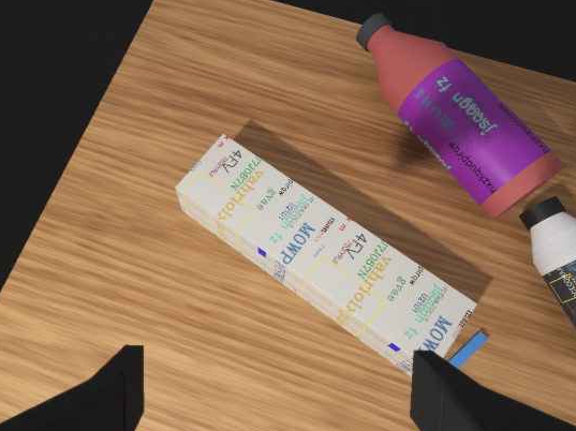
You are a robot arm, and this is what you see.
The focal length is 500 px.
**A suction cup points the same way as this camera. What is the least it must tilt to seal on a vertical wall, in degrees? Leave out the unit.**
66

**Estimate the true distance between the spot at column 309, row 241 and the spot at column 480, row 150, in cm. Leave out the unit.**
15.0

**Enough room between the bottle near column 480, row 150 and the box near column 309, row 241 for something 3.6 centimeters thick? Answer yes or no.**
yes

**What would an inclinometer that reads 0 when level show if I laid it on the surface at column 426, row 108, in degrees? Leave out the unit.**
58

